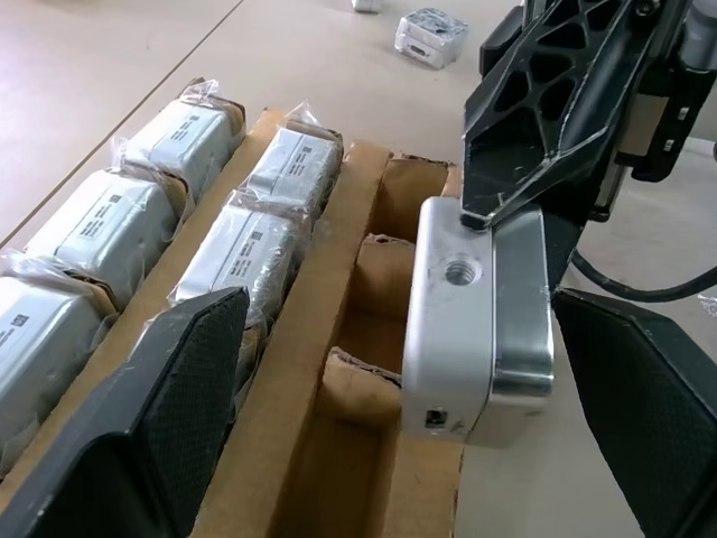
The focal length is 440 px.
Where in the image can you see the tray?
(336, 337)

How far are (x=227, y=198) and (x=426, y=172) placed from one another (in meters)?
0.08

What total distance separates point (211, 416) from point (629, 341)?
0.07m

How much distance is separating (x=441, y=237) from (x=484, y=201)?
0.01 metres

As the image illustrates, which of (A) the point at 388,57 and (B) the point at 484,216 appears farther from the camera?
(A) the point at 388,57

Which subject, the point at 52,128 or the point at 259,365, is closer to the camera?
the point at 259,365

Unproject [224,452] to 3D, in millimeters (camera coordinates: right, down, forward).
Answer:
(-33, 45, 108)

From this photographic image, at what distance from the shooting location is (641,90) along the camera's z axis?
0.366ft

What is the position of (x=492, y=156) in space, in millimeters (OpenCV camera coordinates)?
(27, -23, 88)

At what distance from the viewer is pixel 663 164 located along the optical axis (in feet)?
0.40

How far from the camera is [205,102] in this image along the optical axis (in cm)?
17.6

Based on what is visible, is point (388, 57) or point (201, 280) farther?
point (388, 57)

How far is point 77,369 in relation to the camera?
0.385ft

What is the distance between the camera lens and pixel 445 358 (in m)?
0.07

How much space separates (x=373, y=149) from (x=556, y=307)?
12.3 cm

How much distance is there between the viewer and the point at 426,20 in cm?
31.4

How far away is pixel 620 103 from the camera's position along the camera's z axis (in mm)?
89

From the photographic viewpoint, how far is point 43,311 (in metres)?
0.11
